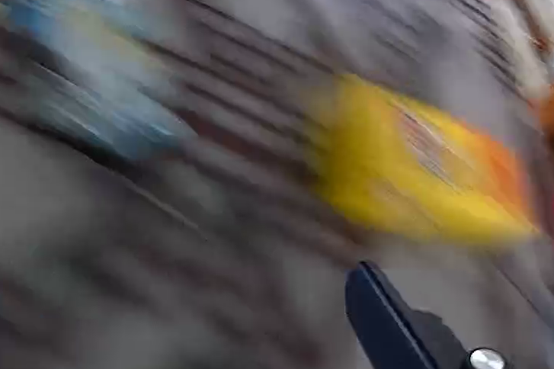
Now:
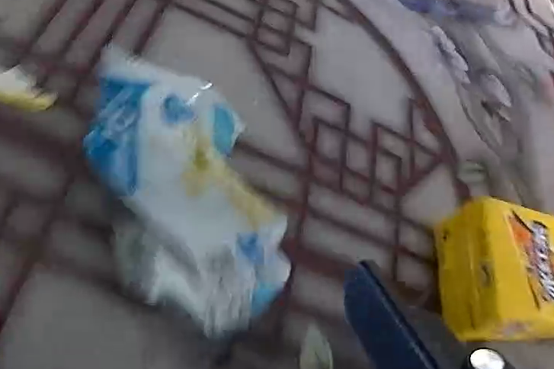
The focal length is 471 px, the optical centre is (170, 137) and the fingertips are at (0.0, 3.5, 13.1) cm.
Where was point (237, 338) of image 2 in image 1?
[142, 182]
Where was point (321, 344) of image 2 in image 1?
[220, 201]
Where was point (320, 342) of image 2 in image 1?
[219, 199]
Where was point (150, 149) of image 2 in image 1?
[74, 32]
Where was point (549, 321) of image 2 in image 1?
[442, 202]
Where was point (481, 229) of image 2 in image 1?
[367, 117]
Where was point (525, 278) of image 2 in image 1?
[413, 160]
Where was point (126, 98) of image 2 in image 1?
out of view
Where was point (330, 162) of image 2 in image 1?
[232, 65]
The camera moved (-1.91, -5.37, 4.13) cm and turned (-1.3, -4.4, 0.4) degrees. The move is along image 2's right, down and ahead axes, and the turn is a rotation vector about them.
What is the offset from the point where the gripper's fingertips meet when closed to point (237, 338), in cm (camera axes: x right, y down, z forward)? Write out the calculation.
In image 1: (142, 182)
Lens distortion: too large to triangulate
Depth by eye ~ 14.7 cm
Right of the camera ~ 2.3 cm
Down from the camera ~ 6.7 cm
From the fingertips = (right, down, depth) - fingertips = (2.3, 6.7, 14.7) - (0.0, 3.5, 13.1) = (2.3, 3.2, 1.6) cm
Would the fingertips close on that exact spot? no
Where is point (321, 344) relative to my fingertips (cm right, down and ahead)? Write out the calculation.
In image 1: (220, 201)
Lens distortion: too large to triangulate
Depth by eye ~ 15.2 cm
Right of the camera ~ 5.5 cm
Down from the camera ~ 7.5 cm
From the fingertips = (right, down, depth) - fingertips = (5.5, 7.5, 15.2) - (0.0, 3.5, 13.1) = (5.5, 4.0, 2.1) cm
Would the fingertips close on that exact spot? no
